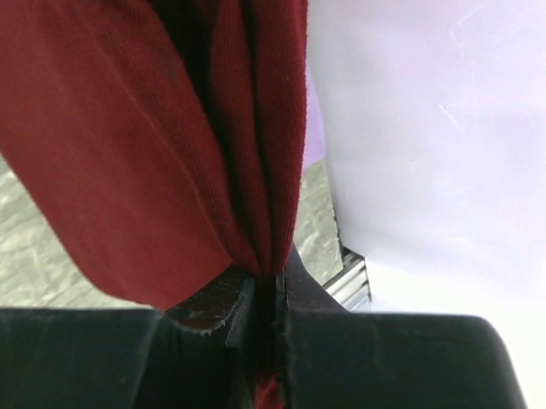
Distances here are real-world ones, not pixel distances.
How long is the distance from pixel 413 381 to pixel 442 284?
0.460 metres

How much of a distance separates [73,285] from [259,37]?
0.931 feet

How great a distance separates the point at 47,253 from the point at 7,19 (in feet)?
0.606

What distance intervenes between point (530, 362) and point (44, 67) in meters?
0.502

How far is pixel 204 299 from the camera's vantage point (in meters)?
0.085

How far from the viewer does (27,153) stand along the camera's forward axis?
20.8 centimetres

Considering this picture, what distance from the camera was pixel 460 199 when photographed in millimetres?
356

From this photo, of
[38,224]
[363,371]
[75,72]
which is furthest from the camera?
[38,224]

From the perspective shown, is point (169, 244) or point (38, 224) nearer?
point (169, 244)

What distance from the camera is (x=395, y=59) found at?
0.334m

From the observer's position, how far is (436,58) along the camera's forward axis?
0.303 metres

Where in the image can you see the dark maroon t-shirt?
(145,136)

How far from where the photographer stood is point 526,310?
361 millimetres

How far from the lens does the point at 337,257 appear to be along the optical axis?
508 mm

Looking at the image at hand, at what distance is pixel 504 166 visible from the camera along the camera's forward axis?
0.999ft

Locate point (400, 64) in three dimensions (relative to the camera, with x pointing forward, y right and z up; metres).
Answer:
(0.333, 0.117, 0.129)

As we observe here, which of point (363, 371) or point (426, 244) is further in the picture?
point (426, 244)

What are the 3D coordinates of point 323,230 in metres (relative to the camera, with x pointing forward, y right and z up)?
(0.474, 0.065, -0.033)
